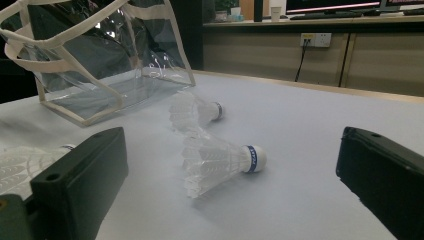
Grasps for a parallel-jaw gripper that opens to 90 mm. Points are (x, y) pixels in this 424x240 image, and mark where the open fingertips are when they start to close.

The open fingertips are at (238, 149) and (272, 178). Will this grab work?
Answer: Yes

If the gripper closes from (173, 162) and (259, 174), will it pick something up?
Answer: No

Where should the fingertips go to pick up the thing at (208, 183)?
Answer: [[182, 141], [220, 187]]

